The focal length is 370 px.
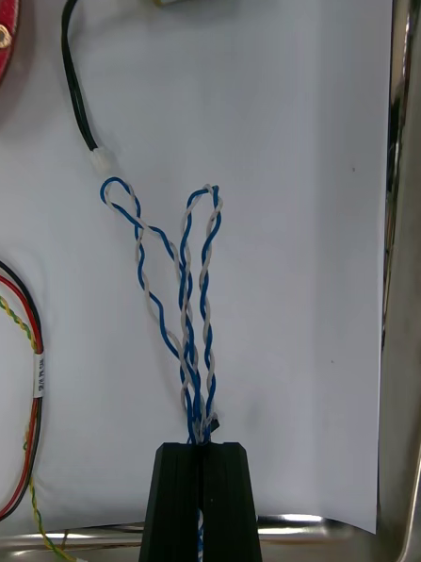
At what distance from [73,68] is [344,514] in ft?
0.767

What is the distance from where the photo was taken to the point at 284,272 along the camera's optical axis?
0.495ft

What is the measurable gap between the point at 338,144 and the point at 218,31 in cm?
5.6

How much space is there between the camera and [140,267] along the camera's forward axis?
0.150 m

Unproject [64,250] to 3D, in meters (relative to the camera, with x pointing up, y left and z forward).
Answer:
(0.012, 0.059, 0.148)

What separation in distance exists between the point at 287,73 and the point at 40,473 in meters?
0.216

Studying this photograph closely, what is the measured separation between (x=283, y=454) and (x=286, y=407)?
0.029m

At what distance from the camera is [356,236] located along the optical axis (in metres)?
0.146

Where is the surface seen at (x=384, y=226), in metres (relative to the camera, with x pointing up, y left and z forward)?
(0.021, -0.067, 0.144)

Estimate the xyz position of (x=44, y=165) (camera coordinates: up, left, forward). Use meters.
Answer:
(0.043, 0.062, 0.136)

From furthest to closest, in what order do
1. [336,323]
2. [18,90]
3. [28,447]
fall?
[28,447], [336,323], [18,90]

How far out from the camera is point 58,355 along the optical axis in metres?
0.165

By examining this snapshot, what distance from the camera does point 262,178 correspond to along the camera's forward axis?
0.138m

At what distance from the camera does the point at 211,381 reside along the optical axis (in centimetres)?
16.9

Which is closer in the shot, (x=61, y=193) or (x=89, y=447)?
(x=61, y=193)

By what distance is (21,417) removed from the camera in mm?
178

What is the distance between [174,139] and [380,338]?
0.387 feet

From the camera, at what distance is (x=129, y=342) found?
0.163 m

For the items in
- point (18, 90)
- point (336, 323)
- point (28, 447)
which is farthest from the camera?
point (28, 447)

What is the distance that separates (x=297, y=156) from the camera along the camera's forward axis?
135 millimetres

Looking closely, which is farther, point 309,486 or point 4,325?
point 309,486

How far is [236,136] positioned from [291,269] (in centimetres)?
5.6

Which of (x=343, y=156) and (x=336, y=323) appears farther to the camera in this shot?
(x=336, y=323)
